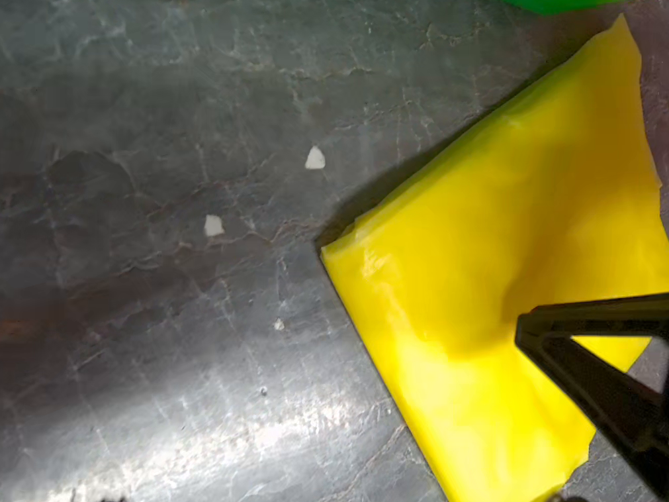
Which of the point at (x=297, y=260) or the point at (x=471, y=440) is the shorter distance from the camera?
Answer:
point at (x=297, y=260)
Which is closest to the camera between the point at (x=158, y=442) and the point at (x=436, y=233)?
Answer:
point at (x=158, y=442)
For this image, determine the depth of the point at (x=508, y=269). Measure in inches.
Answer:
8.4
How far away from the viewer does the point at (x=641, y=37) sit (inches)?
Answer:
11.7
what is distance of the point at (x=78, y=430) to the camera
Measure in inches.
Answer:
5.5
